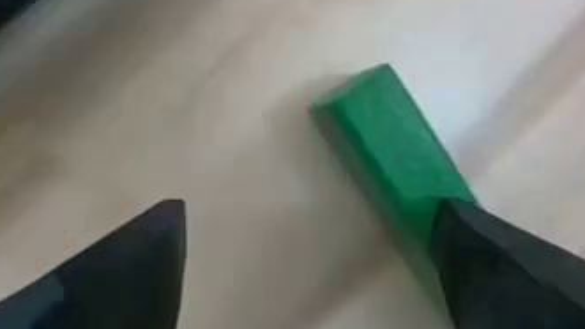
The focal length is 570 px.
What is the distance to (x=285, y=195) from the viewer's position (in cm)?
13.0

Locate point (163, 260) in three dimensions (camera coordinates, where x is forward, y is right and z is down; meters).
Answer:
(0.087, -0.020, 0.014)

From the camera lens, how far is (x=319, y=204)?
5.15 inches

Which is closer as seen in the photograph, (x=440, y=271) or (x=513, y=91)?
(x=440, y=271)

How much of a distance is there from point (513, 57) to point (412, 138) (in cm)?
3.6

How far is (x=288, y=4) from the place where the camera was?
0.419ft

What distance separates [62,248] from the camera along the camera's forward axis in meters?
0.12

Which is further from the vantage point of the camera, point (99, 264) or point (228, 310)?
point (228, 310)

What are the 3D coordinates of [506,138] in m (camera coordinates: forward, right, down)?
(0.135, 0.049, -0.006)

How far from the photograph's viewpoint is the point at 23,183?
0.404ft

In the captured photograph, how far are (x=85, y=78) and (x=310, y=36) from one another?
0.167 ft

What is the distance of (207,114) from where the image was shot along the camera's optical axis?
0.13m

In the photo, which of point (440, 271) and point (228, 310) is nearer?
point (440, 271)

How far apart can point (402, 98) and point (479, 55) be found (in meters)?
0.03

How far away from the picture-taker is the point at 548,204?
0.14 metres

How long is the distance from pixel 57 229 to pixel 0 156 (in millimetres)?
20

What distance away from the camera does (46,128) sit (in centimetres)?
12.3
